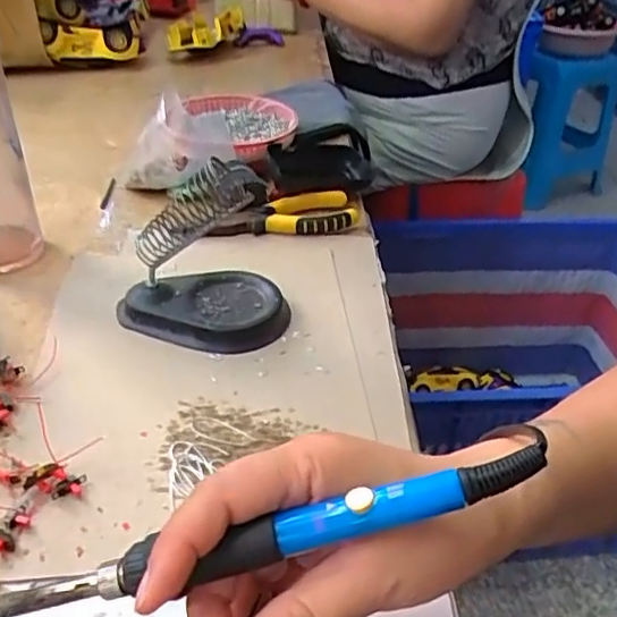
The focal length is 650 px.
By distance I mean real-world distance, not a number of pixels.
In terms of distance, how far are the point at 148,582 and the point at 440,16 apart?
38.37 inches

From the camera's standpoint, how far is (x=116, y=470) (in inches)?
13.85

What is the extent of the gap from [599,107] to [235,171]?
203.1 centimetres

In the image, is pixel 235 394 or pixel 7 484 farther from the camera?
pixel 235 394

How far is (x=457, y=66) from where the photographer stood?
1032 mm

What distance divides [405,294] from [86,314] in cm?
88.9

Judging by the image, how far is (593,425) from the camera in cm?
29.7

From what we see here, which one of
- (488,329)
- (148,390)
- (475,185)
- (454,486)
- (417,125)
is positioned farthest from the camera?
(488,329)

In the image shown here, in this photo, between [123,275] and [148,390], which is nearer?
[148,390]

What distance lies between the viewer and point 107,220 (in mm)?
576

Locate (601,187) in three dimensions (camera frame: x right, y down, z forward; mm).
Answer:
(1083, -446, 2401)

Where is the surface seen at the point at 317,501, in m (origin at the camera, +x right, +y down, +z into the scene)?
(0.003, 0.066, 0.223)

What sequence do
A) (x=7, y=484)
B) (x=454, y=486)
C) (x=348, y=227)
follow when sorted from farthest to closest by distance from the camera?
(x=348, y=227), (x=7, y=484), (x=454, y=486)

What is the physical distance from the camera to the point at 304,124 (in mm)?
716

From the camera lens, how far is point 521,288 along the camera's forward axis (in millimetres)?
1372

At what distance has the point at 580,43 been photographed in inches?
79.55

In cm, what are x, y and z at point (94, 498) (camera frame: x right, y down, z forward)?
(-11.2, 9.9, 34.0)

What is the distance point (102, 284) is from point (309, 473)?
328mm

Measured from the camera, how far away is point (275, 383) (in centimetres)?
41.4

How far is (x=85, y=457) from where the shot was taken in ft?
1.154

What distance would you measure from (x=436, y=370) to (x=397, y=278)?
0.892 feet

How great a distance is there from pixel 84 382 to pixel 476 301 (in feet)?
3.588

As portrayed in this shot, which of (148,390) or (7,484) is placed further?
(148,390)
